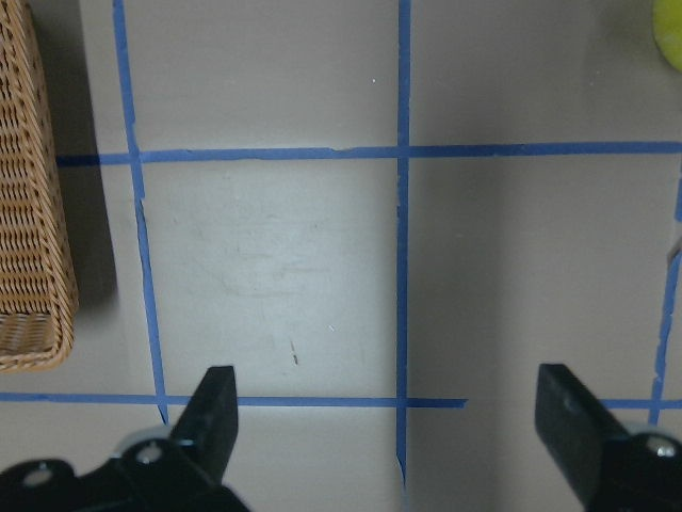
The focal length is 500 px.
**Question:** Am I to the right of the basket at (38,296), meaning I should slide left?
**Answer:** yes

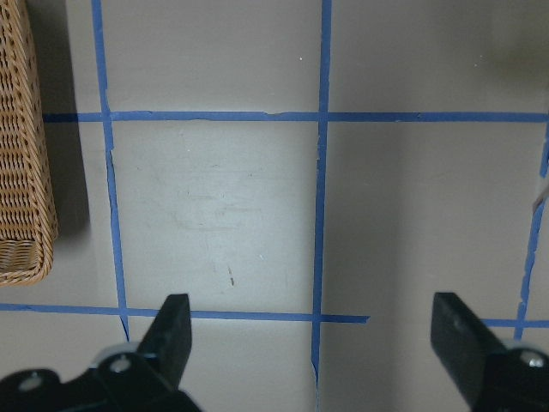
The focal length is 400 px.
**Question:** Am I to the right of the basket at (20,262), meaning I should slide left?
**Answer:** yes

